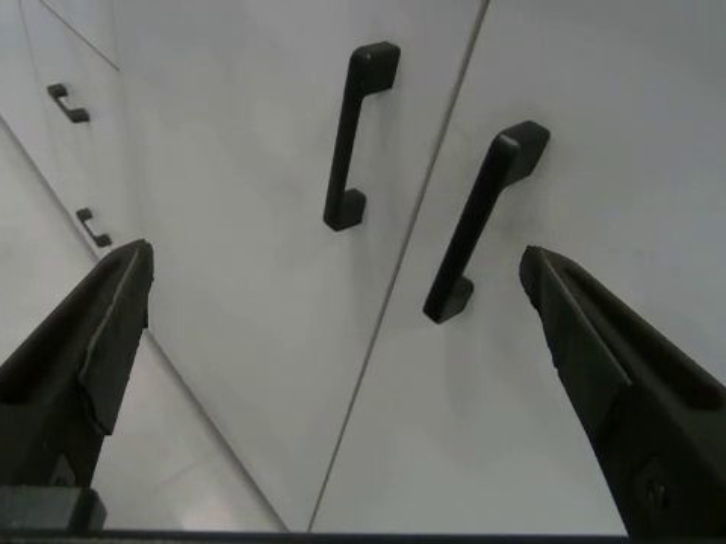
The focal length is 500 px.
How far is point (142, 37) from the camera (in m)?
0.46
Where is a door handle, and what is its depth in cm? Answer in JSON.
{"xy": [515, 150], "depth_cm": 18.8}
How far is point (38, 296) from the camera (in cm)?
100.6
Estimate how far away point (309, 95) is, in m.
0.31
